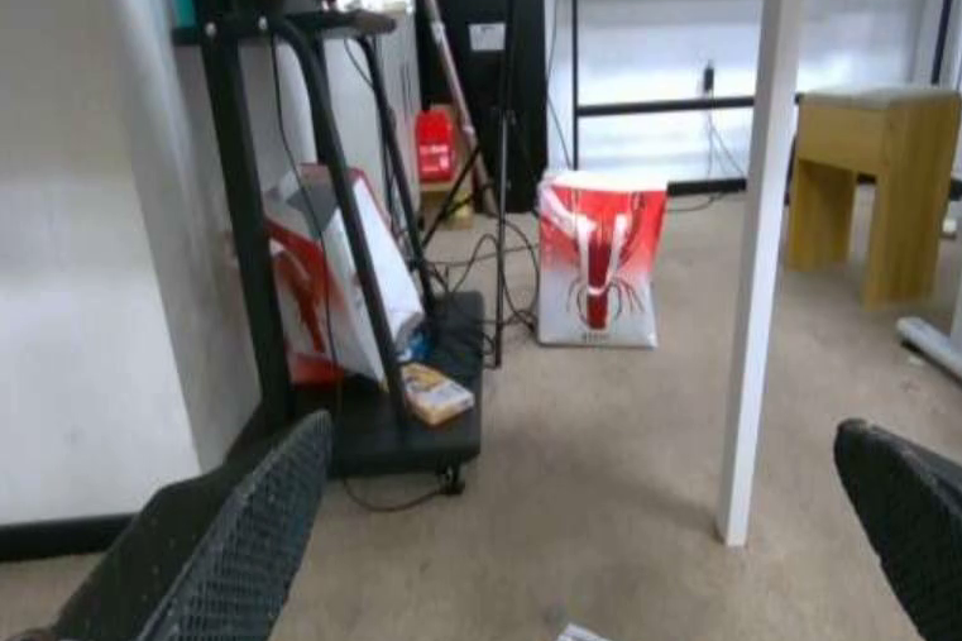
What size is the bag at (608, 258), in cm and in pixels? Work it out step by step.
Physical size ≈ 26.6 cm
Edges: (540, 257), (654, 260)
Size in the image = √((654 − 540)² + (260 − 257)²) = 114 px
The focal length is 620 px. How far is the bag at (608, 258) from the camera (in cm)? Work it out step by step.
Depth = focal length × physical size ÷ size in the image = 620 × 26.6 ÷ 114 = 144.7 cm
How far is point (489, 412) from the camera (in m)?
1.268
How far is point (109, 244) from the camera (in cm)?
81.8
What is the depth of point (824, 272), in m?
1.905
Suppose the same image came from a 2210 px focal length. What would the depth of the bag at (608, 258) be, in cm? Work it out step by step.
Depth = focal length × physical size ÷ size in the image = 2210 × 26.6 ÷ 114 = 515.7 cm
